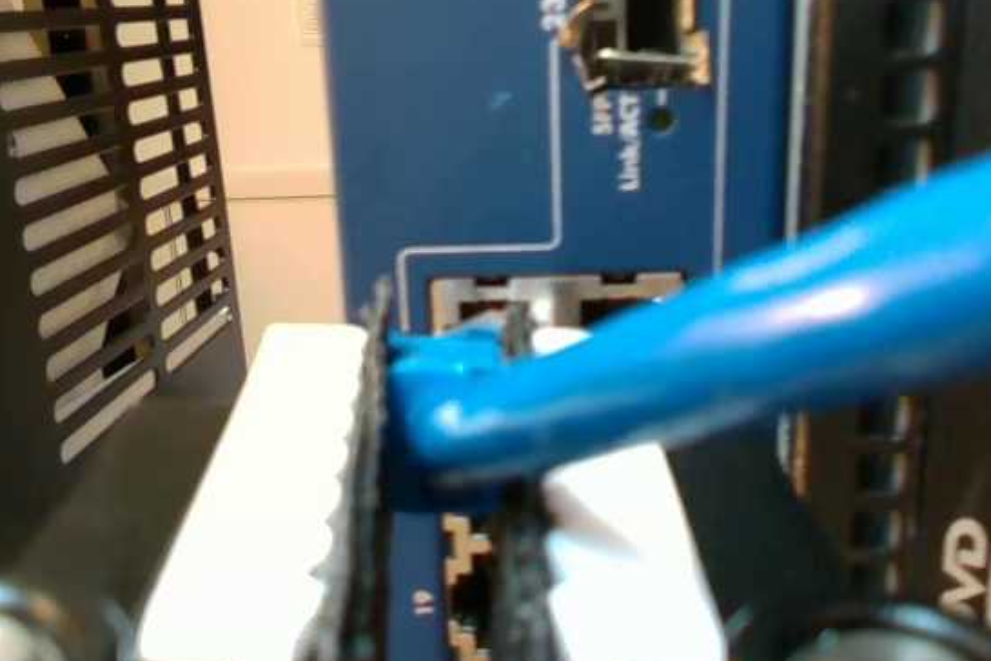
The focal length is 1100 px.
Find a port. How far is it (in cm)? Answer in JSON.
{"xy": [634, 35], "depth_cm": 10.2}
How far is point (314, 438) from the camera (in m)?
0.09
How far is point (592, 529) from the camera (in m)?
0.08
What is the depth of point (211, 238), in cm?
50.4
